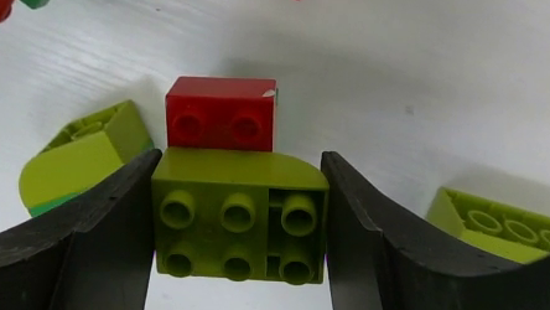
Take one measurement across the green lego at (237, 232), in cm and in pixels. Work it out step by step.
Actual size ≈ 3.5 cm
Edge pixels: (235, 280), (242, 151)
Apparent size = √((242 - 235)² + (280 - 151)²) = 129 px
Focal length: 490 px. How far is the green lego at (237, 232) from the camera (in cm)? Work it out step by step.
Depth = focal length · actual size / apparent size = 490 · 3.5 / 129 = 13.3 cm
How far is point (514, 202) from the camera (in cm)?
21.2
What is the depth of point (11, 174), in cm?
22.4
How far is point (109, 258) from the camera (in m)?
0.099
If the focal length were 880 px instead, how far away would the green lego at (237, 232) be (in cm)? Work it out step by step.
Depth = focal length · actual size / apparent size = 880 · 3.5 / 129 = 23.9 cm
